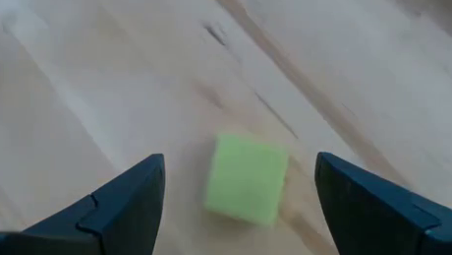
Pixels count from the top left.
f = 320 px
The gap from the gripper tips to the green block is around 2.1 centimeters.
